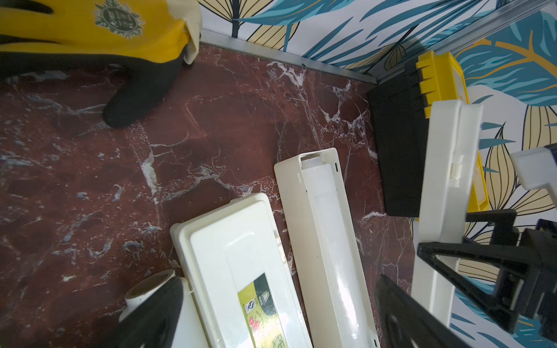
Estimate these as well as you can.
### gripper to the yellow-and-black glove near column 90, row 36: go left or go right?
left

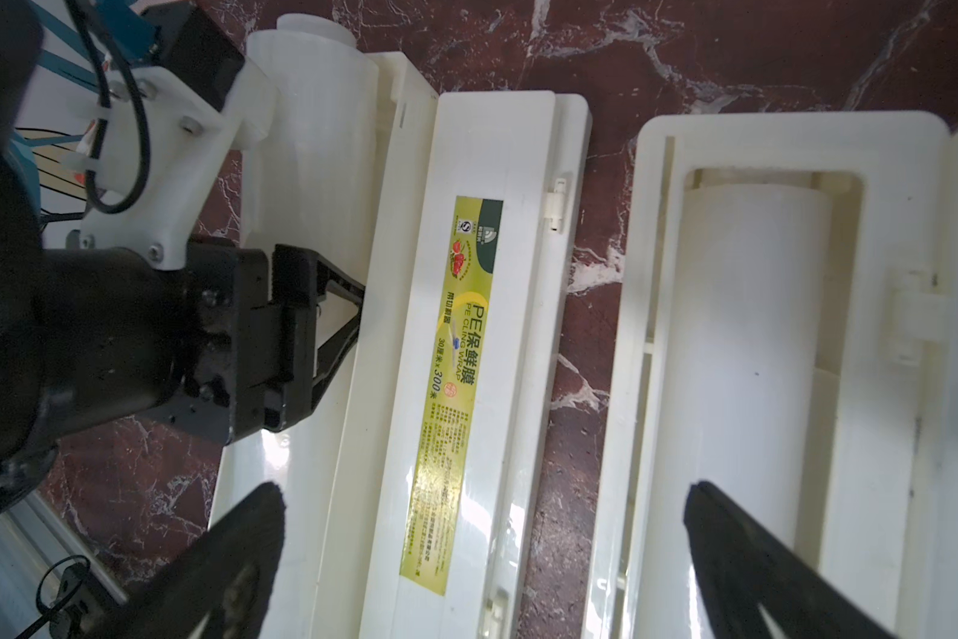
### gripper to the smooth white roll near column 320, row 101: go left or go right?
left

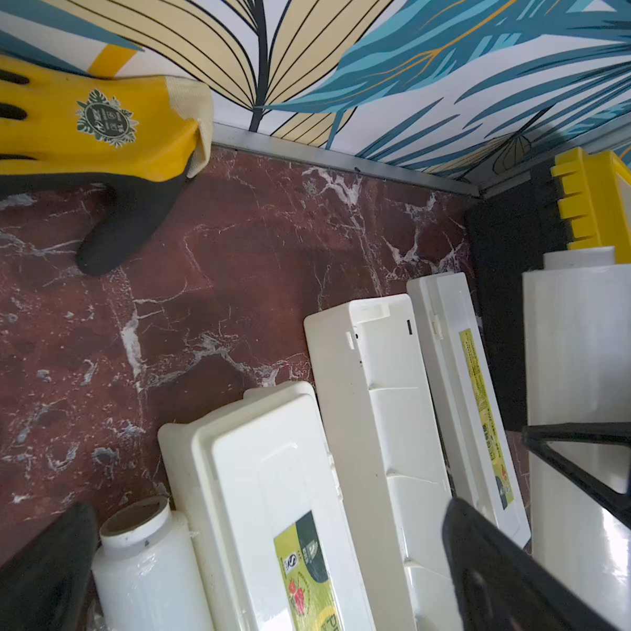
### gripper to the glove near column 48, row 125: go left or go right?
left

